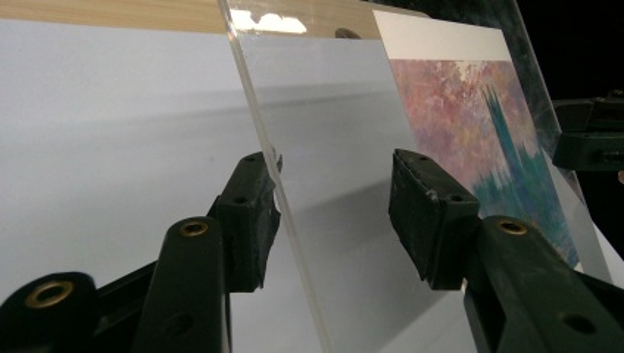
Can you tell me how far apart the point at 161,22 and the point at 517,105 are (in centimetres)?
27.0

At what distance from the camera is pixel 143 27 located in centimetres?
24.1

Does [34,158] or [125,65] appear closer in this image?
[34,158]

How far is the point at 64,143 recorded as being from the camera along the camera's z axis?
0.552 ft

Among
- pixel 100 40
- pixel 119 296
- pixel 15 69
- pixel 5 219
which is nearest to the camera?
pixel 119 296

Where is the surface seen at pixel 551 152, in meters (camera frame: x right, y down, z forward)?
(0.164, -0.017, 0.218)

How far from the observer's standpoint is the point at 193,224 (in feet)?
0.247

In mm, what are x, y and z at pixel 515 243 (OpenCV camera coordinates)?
(43, 14, 67)

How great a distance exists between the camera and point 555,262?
62 millimetres

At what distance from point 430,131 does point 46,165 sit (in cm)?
19.7

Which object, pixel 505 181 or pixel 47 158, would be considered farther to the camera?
pixel 505 181

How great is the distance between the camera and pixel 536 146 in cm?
21.1

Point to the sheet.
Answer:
[324, 147]

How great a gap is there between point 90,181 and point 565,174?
0.300 m

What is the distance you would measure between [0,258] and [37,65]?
0.358ft

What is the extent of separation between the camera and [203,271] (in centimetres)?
6.0

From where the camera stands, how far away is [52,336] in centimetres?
4.9

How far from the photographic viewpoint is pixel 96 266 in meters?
0.151
